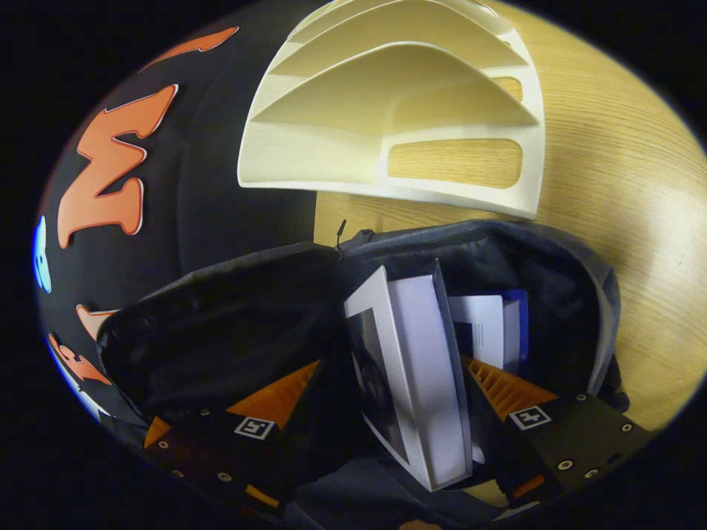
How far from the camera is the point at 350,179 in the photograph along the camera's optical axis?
0.256 metres

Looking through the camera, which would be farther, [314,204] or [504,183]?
[314,204]

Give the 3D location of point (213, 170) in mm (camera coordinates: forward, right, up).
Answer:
(367, -280, 208)

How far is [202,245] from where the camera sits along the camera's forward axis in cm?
42.0

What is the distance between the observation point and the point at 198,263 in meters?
0.429

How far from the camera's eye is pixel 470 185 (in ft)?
0.528

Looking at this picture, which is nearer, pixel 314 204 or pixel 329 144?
pixel 329 144

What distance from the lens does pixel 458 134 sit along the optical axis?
16.1cm

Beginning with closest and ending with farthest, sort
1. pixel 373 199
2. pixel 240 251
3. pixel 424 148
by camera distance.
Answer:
pixel 424 148 < pixel 373 199 < pixel 240 251

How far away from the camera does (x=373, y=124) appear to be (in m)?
0.217

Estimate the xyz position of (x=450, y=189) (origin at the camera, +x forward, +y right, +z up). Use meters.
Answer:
(0.179, 0.080, 0.074)

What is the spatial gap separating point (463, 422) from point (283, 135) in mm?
308

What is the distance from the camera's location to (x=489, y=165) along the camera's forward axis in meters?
0.141

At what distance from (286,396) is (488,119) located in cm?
24.6

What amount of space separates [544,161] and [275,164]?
0.781 ft

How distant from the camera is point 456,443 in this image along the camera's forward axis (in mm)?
78

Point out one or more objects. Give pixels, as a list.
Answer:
- desk (644, 206)
- white book (415, 375)
- bag (231, 324)
- bookshelf (393, 110)

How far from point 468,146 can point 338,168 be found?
0.475ft
